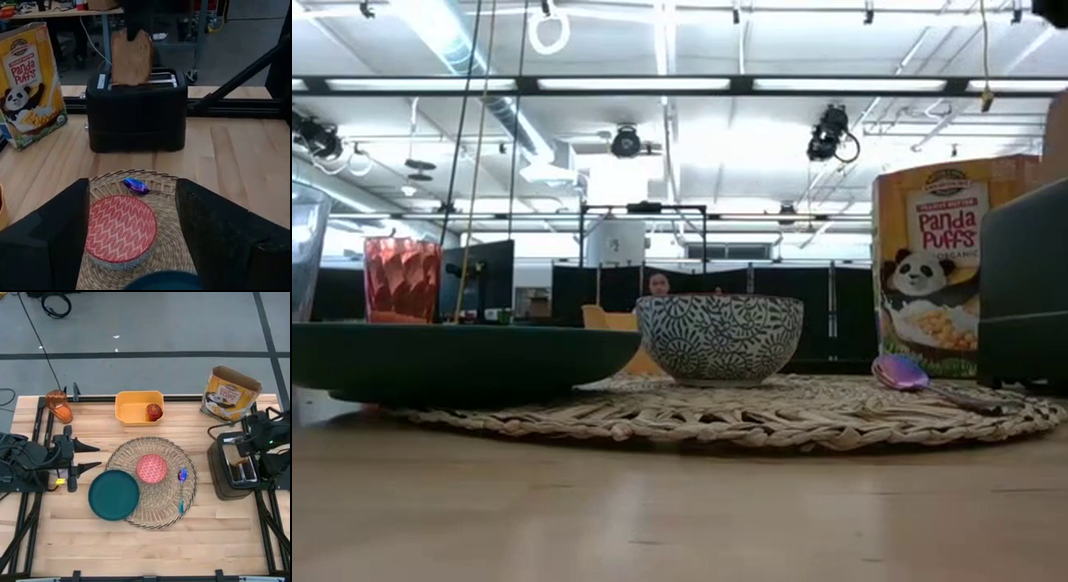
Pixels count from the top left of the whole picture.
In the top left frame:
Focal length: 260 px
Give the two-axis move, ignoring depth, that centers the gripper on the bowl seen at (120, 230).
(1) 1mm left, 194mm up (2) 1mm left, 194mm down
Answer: (2) 1mm left, 194mm down
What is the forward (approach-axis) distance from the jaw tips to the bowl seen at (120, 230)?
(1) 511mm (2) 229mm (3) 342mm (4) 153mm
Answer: (2) 229mm
